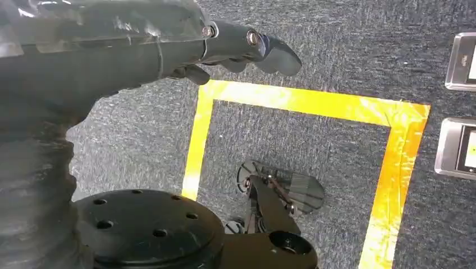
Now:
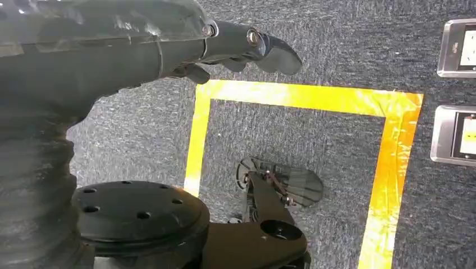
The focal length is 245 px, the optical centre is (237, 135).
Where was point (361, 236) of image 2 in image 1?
[361, 245]
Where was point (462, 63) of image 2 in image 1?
[470, 76]
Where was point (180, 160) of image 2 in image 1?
[179, 160]
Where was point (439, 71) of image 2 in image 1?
[447, 83]
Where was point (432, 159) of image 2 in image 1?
[436, 171]
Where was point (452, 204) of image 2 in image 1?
[454, 217]
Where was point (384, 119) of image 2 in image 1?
[389, 128]
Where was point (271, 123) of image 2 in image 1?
[275, 127]
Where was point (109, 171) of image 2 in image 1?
[106, 168]
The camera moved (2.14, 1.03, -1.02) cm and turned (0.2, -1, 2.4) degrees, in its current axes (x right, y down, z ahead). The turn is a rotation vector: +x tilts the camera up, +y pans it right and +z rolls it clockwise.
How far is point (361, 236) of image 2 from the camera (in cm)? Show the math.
In image 1: (361, 245)
Lens distortion: small
Without the rotation = (361, 245) rotated by (-0.2, 1, -2.4) degrees = (371, 242)
Shift in x = 371 - 361 = 10 px
Pixels from centre = 371 - 237 = 134 px
Depth = (focal length × move right - pixels from centre × move ahead) / shift = (245 × 2.14 - 134 × (-1.02)) / 10 = (524.3 - (-136.68)) / 10 = 660.98 / 10 = 66.1 cm
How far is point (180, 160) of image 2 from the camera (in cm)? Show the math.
In image 1: (179, 160)
Lens distortion: small
Without the rotation = (179, 160) rotated by (-0.2, 1, -2.4) degrees = (185, 163)
Shift in x = 185 - 180 = 5 px, too small to triangulate
Depth by eye ≈ 95.7 cm
